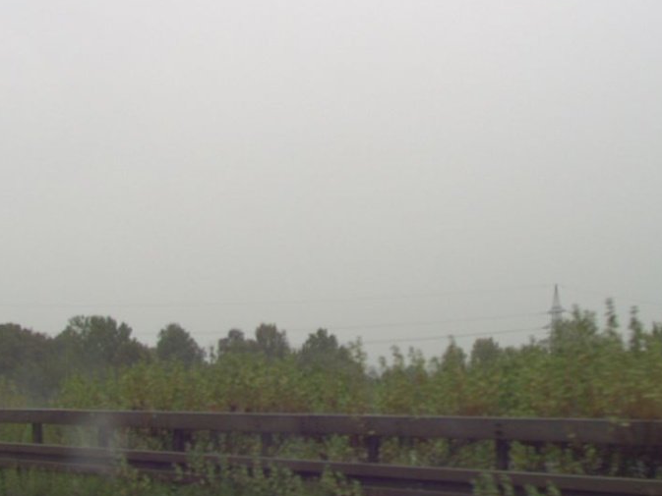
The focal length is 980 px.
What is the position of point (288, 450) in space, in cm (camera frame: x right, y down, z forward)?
(-42, 197, 966)

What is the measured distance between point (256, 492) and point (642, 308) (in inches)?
145

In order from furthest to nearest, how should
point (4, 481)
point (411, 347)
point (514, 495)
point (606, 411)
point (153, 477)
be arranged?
point (4, 481) → point (153, 477) → point (411, 347) → point (606, 411) → point (514, 495)

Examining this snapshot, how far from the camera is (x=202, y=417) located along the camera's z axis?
1222 centimetres

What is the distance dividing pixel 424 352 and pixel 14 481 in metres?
5.76

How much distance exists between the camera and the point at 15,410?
13.2 m

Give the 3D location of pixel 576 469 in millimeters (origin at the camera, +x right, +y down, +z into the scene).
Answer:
(2235, 1968, 8894)

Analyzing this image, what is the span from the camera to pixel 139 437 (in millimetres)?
10990

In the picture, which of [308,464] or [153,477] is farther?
[153,477]

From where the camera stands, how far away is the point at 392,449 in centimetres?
966

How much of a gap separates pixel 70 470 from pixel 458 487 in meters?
5.04

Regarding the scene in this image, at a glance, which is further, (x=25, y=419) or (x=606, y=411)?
(x=25, y=419)

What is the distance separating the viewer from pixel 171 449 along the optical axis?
34.6 ft

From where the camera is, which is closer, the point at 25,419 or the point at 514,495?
the point at 514,495

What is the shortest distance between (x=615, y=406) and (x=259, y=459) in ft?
11.1

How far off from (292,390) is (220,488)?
2738 mm

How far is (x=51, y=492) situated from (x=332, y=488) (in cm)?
431

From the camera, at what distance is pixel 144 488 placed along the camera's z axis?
33.4 ft

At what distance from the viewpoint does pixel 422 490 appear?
809 centimetres

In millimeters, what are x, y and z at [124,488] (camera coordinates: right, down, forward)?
(-2225, 2502, 10219)

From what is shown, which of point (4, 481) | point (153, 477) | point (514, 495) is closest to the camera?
point (514, 495)

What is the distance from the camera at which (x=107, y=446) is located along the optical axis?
11.3 m

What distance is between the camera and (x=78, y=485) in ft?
35.1
